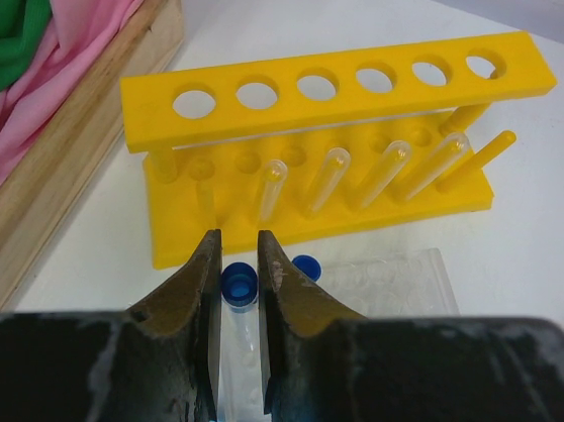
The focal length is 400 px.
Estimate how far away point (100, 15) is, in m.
0.27
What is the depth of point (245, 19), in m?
0.34
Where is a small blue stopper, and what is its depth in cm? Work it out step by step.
Position in the image: (239, 281)
Opposite edges: (239, 262), (239, 306)
Span in the image = 306 − 262 = 44 px
True span ≈ 1.4 cm
Depth = focal length × true span ÷ span in the image = 400 × 1.4 ÷ 44 = 12.7 cm
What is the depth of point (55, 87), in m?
0.26
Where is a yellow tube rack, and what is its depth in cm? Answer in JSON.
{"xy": [201, 187], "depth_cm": 18.6}
